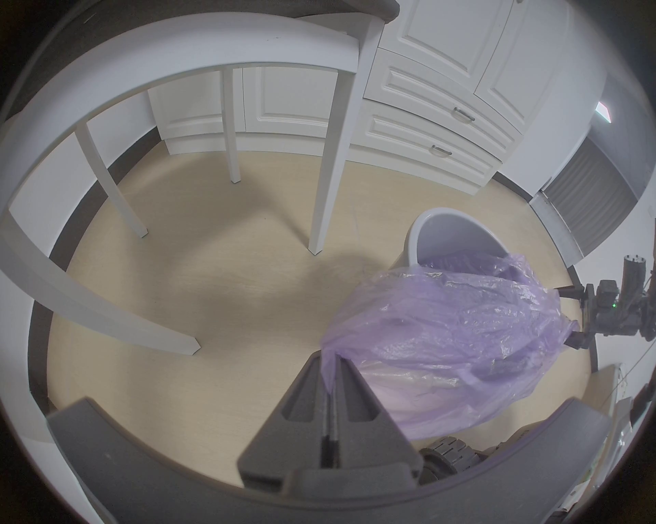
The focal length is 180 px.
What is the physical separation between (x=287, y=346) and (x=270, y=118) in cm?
71.7

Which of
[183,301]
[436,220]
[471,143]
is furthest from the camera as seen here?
[471,143]

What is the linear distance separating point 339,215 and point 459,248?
34.6 centimetres

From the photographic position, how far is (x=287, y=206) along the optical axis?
0.487m

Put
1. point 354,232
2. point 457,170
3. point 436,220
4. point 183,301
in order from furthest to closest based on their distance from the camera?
point 457,170, point 354,232, point 183,301, point 436,220

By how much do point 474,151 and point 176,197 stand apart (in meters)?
1.195

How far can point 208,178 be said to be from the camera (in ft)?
1.645

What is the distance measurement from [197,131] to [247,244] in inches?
22.71

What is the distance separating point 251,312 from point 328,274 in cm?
18.4

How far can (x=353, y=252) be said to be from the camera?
445mm

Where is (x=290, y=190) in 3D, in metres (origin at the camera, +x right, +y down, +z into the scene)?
(-0.115, -0.228, 0.527)

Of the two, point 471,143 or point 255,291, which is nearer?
point 255,291

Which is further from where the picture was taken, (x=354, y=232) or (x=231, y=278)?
(x=354, y=232)

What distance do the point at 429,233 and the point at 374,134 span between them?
58.4cm

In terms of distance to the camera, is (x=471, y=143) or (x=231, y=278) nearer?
(x=231, y=278)

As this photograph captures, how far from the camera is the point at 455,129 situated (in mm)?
504

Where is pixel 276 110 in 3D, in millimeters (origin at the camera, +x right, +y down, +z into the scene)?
(-176, -534, 484)

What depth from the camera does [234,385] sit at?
25.1 centimetres

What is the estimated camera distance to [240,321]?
31.2 cm

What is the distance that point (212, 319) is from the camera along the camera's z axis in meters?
0.301

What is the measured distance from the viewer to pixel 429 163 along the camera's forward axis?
0.669m

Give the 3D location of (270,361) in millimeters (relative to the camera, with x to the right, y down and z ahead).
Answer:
(-102, 179, 286)

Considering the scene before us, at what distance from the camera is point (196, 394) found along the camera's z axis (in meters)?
0.224
